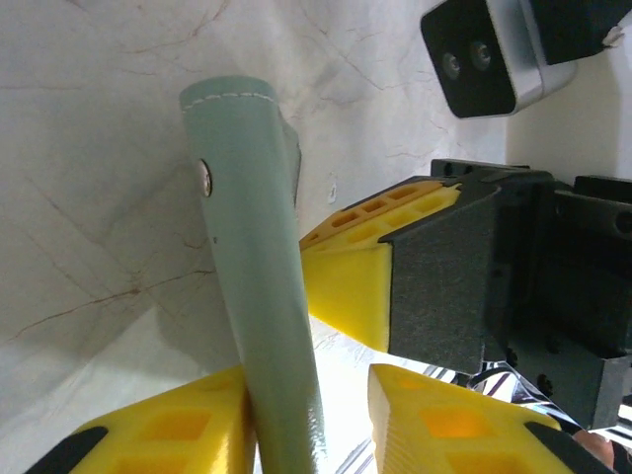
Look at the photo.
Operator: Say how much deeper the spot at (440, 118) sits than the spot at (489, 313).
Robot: 10.8 cm
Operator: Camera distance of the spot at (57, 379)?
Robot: 9.3 cm
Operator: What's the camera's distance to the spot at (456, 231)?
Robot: 10.9 cm
